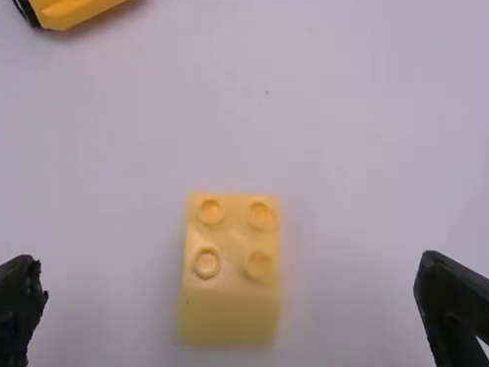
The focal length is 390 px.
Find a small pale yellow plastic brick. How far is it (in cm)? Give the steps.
Position in the image: (233, 267)
Edge pixels: (228, 347), (231, 193)
Size in pixels = sqrt((231 - 228)^2 + (347 - 193)^2) = 154 px
Real size ≈ 5.0 cm
Depth = focal length * real size / size in pixels = 390 * 5.0 / 154 = 12.7 cm
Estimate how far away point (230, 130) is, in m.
0.167
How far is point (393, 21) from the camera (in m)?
0.207
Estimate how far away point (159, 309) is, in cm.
13.3
